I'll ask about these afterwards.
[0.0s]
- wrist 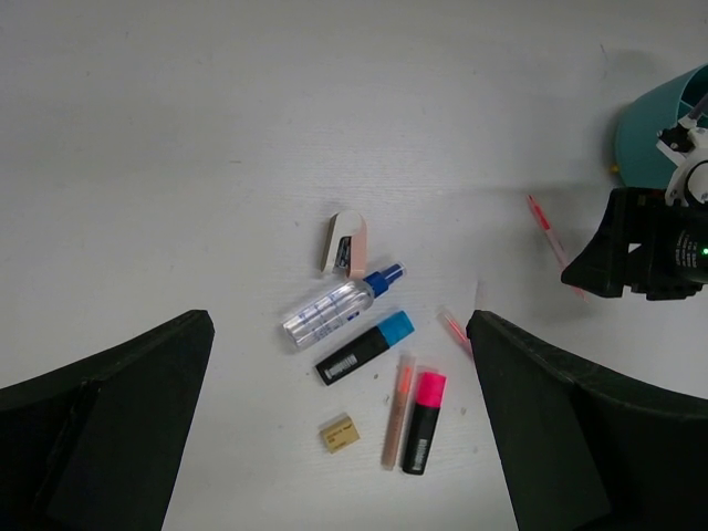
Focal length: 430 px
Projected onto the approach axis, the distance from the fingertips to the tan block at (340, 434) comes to 6.1cm.
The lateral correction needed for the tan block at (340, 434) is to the left.
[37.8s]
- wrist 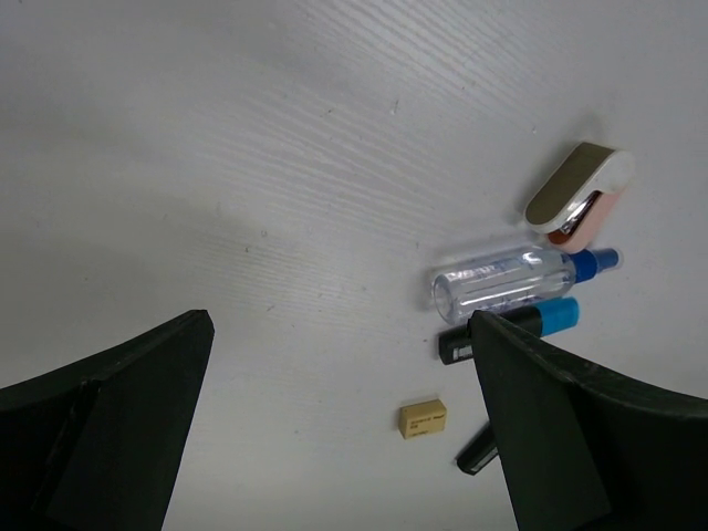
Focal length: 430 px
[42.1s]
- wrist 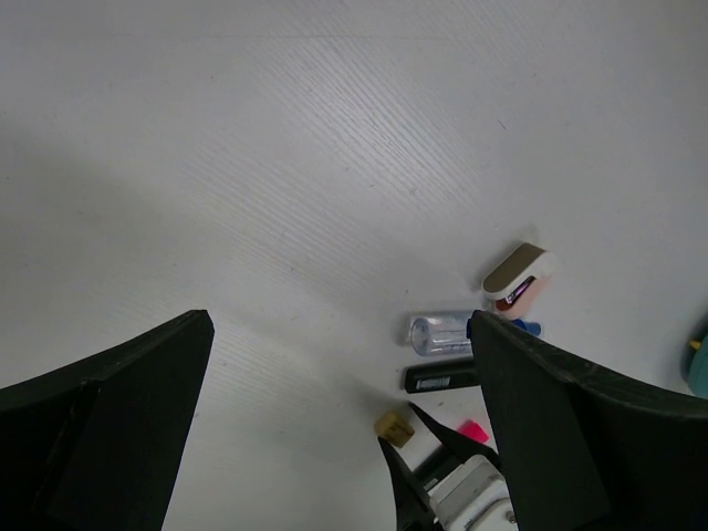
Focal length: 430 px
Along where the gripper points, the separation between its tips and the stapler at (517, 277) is 13.9cm.
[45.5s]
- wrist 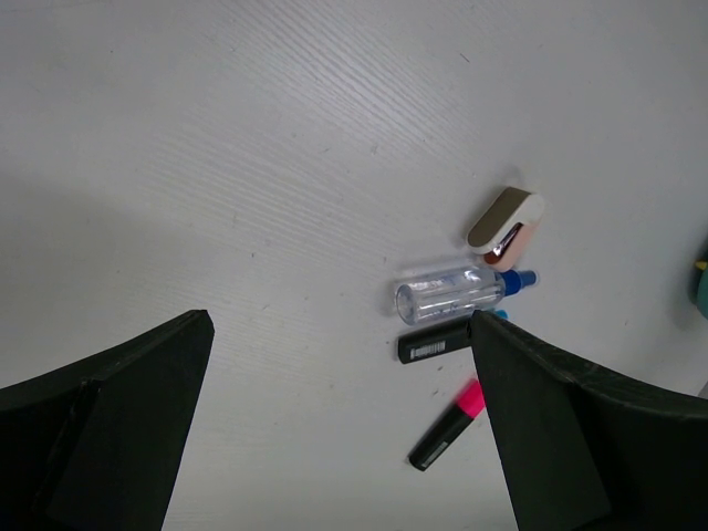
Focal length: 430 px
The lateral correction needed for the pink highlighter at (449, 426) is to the right.
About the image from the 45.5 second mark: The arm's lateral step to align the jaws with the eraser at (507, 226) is 12.0cm right.
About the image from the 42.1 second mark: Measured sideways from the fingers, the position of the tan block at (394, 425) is 3.9cm right.
